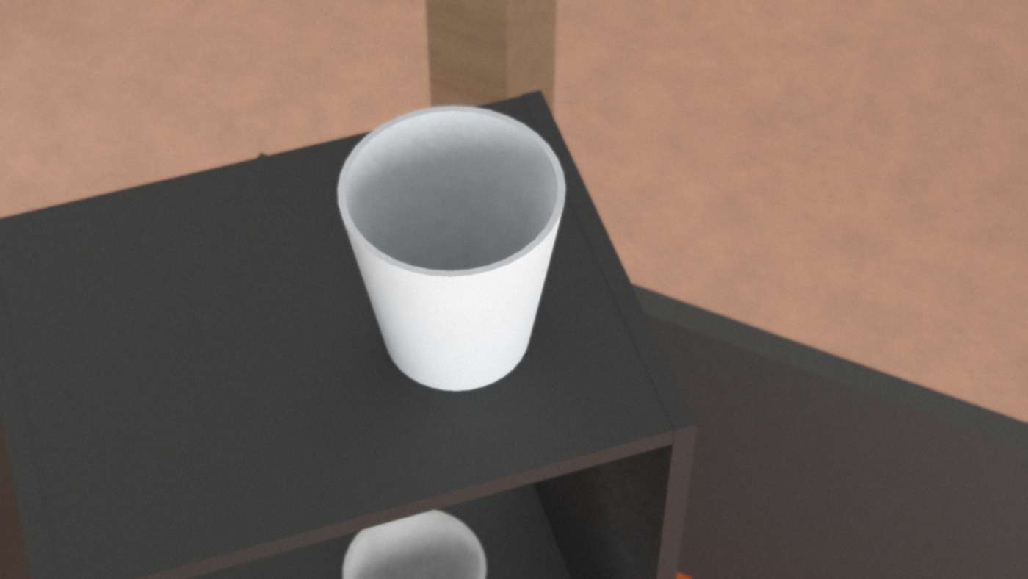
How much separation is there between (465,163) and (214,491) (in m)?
0.172

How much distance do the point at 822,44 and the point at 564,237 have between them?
2099mm

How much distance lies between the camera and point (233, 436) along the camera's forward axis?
0.782 m

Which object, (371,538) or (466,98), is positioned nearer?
(371,538)

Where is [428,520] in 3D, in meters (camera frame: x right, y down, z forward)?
(-0.047, 0.128, 1.030)

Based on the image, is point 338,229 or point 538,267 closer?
point 538,267

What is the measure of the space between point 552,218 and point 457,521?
13.09 inches

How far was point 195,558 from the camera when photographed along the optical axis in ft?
2.447

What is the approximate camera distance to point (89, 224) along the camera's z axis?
2.806 feet

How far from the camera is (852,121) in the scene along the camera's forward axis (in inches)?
108.95

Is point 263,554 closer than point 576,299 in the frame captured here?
Yes

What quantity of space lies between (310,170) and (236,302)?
0.275ft

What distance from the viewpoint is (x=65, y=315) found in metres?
0.822

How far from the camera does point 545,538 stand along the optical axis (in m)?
1.109

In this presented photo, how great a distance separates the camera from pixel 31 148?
2.733 meters

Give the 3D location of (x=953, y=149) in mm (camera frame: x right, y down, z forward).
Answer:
(645, -205, 2732)

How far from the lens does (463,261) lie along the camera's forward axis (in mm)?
826
